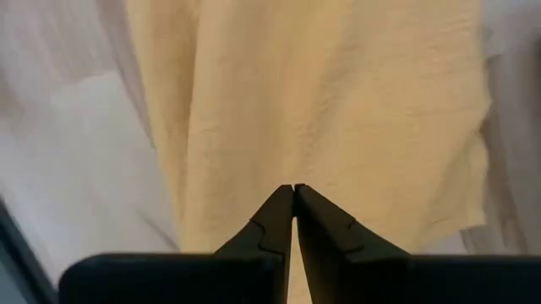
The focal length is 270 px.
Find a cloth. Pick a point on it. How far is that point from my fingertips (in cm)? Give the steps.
Where the fingertips would meet: pixel (296, 197), depth ≈ 10.9 cm
Cloth: pixel (319, 93), depth ≈ 18.7 cm
Forward = object depth - fingertip depth = 18.7 - 10.9 = 7.8 cm
Right of the fingertips ≈ 2.4 cm
Down from the fingertips ≈ -5.8 cm
Total distance = √(forward² + right² + down²) = √(7.8² + 2.4² + (-5.8)²) = 10.0 cm
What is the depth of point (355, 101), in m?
0.191
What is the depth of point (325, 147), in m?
0.194
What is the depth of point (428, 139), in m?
0.201
